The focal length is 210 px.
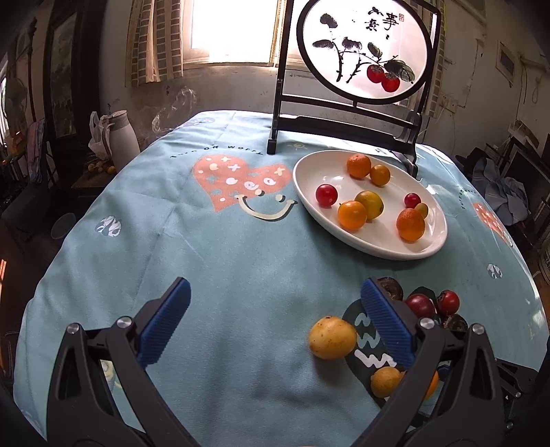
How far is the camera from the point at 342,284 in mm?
203

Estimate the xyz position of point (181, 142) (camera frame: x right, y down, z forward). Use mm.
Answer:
(-196, -158, 392)

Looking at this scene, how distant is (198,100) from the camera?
2.991ft

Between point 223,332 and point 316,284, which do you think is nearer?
point 223,332

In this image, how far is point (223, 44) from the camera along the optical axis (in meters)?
0.765

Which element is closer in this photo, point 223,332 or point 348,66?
point 223,332

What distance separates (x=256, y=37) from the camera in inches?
29.39

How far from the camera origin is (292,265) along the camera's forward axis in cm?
21.4

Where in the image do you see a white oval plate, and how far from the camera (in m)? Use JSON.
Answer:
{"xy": [309, 179], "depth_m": 0.322}

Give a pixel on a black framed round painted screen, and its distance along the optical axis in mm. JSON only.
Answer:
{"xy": [364, 52], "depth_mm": 314}

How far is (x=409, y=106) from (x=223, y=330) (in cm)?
108.0

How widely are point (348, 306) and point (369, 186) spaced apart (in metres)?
0.235

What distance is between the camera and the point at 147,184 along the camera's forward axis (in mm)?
269

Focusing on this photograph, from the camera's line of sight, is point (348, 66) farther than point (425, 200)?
Yes

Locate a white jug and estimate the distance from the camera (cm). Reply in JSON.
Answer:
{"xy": [123, 138], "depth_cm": 65.2}

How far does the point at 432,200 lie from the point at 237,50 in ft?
3.400

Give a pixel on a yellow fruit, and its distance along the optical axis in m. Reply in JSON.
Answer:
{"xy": [332, 338], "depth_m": 0.134}

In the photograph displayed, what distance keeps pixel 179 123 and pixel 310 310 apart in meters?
1.010

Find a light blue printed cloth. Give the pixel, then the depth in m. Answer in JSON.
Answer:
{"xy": [223, 258], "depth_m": 0.209}

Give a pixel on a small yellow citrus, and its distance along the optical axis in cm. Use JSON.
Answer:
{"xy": [385, 381], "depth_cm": 11.3}

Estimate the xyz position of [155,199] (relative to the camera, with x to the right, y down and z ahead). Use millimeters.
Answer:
(-160, -24, 251)

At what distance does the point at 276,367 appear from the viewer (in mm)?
138

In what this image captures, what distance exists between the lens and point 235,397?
0.116m
